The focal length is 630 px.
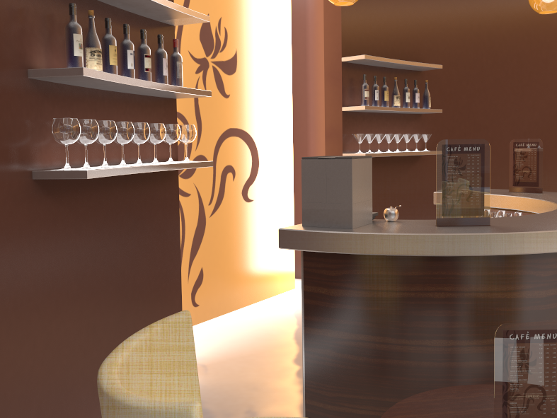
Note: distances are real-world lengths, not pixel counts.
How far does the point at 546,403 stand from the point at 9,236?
198cm

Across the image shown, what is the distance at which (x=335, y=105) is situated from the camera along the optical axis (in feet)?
18.8

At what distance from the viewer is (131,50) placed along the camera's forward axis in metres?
3.14

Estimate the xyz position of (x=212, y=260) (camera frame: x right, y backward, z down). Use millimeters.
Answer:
(-570, -5448, 446)

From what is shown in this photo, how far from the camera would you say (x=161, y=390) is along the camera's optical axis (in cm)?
176

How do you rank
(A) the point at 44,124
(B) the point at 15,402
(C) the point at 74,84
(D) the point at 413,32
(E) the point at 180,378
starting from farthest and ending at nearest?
(D) the point at 413,32
(C) the point at 74,84
(A) the point at 44,124
(B) the point at 15,402
(E) the point at 180,378

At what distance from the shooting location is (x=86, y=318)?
10.1 feet

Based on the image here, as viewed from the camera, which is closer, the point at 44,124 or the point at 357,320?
the point at 44,124

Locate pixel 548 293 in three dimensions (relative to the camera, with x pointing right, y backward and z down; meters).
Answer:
(1.23, -2.90, 0.39)

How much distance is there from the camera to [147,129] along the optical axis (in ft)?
10.7

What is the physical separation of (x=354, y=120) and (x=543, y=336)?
14.1ft

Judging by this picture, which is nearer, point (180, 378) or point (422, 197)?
point (180, 378)

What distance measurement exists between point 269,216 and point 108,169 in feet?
11.3

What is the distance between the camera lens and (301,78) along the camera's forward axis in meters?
6.78

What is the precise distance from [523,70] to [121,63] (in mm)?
5640

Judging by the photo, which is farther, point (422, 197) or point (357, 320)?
point (422, 197)

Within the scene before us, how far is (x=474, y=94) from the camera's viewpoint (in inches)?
276

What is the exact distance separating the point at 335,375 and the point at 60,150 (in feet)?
5.42

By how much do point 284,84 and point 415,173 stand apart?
1.65m

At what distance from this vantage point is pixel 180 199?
16.7 feet

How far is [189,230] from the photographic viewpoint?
5183mm

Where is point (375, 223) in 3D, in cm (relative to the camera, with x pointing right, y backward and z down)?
(49, -317, 7)

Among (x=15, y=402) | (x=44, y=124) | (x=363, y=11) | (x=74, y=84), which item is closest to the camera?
(x=15, y=402)
